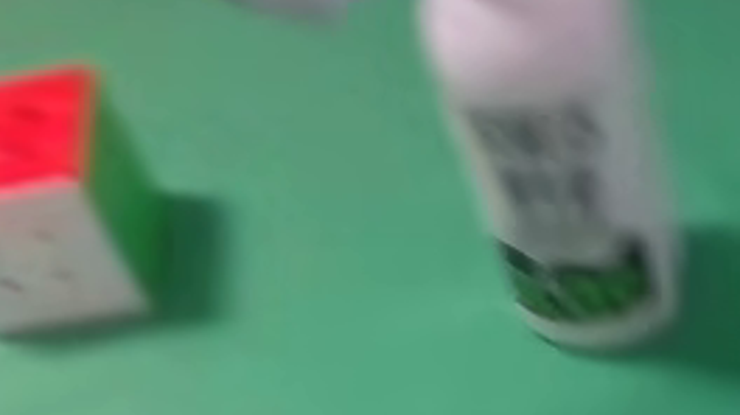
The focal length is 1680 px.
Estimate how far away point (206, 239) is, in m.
0.562
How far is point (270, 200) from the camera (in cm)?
57.0
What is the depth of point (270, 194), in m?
0.572
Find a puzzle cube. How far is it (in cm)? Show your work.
Pixel: (35, 203)
Edge pixels: (11, 81), (54, 327)
Size in pixels = sqrt((54 - 11)^2 + (327 - 81)^2) = 250 px
Actual size: about 7.7 cm
Distance = focal length * actual size / size in pixels = 1680 * 7.7 / 250 = 51.7 cm
